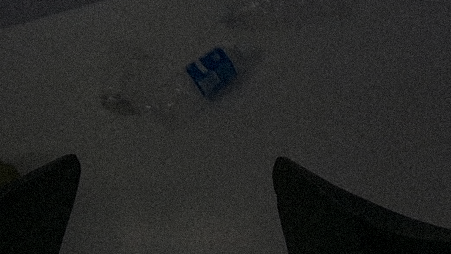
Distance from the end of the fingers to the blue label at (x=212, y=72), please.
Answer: 40.7 centimetres.
